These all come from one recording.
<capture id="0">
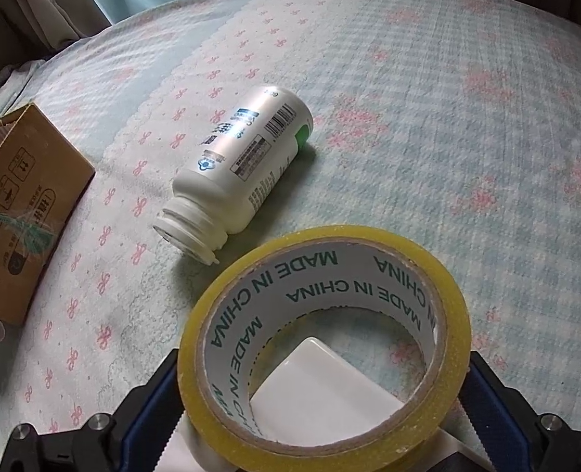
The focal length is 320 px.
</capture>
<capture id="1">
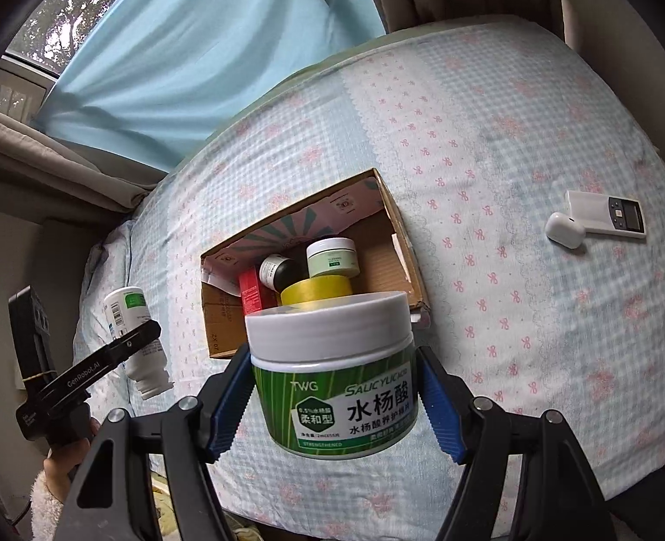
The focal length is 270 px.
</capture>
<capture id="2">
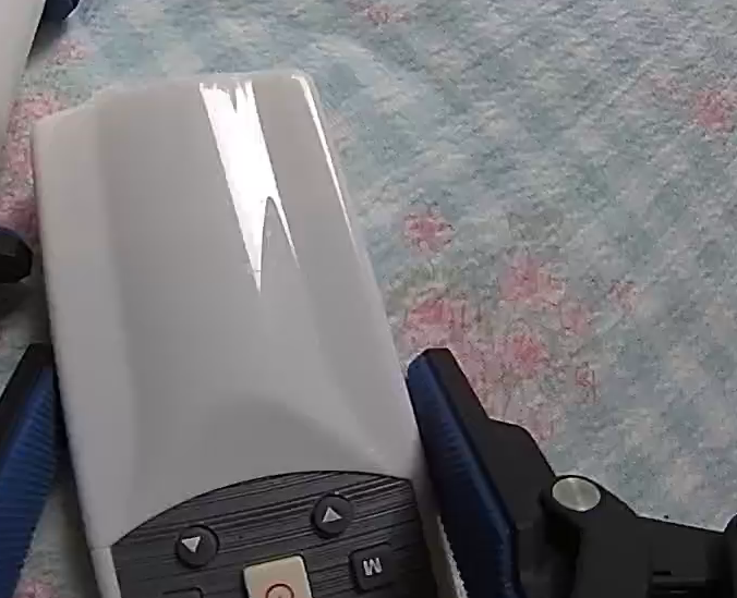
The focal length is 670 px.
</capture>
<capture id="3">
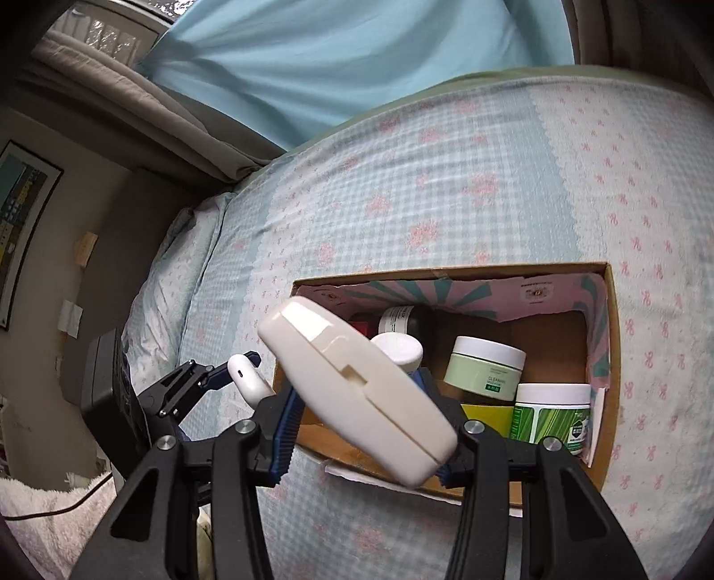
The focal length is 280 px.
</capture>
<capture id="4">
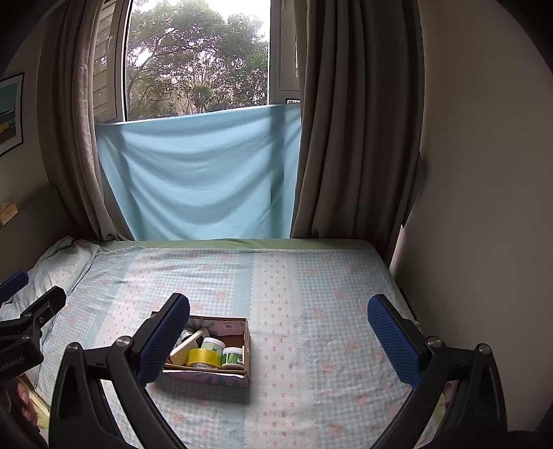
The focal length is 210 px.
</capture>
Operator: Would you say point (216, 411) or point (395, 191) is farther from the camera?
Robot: point (395, 191)
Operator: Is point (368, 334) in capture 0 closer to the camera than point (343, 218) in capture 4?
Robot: yes
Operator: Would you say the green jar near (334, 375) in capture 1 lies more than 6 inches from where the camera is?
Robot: no
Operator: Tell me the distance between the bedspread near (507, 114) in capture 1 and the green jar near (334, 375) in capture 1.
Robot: 18.7 inches
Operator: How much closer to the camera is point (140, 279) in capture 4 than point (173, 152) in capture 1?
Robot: 6.5 inches
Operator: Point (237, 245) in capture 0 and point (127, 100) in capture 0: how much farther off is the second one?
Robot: 5.6 inches
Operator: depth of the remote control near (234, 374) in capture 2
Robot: 4.2 inches
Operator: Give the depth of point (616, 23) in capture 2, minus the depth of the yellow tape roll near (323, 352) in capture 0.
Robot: 1.6 inches
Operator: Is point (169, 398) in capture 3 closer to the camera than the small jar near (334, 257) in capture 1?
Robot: yes
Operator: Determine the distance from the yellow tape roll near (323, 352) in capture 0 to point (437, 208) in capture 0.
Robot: 3.8 inches
